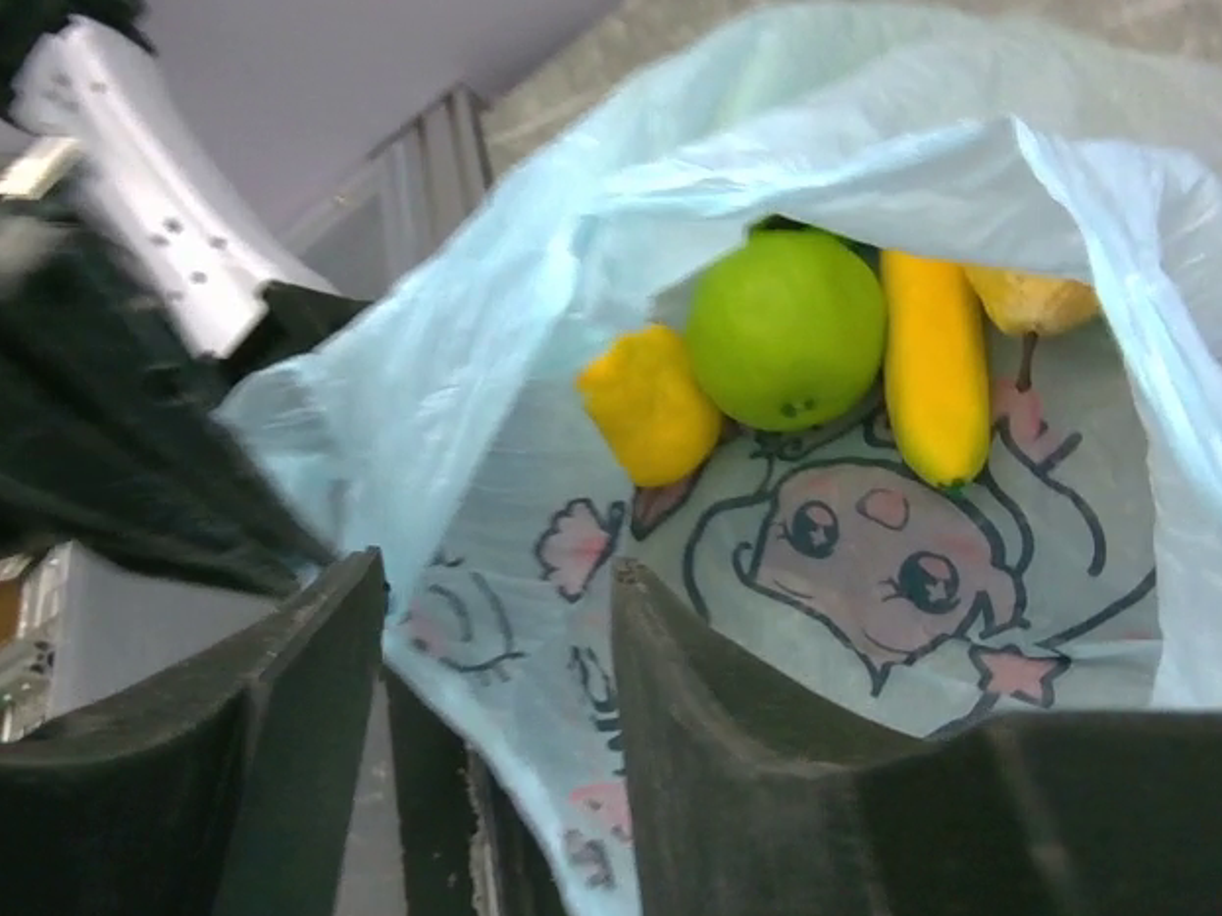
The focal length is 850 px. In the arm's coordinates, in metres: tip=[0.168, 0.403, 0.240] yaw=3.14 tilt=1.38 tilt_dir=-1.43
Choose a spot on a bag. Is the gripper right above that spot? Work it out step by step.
Bag: at (1113, 579)
Where the gripper would land: (877, 735)
Error right in the image ≈ 0.084 m
Error up in the image ≈ 0.040 m
Image right, in the arm's axes = (cos(yaw), sin(yaw)) = (cos(3.14), sin(3.14)) = (-1.000, 0.002)
Image up, in the arm's axes = (-sin(yaw), cos(yaw)) = (-0.002, -1.000)
Move = error right × image right + error up × image up = 0.084 × (-1.000, 0.002) + 0.040 × (-0.002, -1.000) = (-0.084, -0.040) m
New position = tip + move = (0.168, 0.403) + (-0.084, -0.040) = (0.084, 0.363) m
Length of the move = √((-0.084)² + (-0.040)²) = 0.093 m
Lined up (within 0.02 m)? 0.093 ≥ 0.02, so no
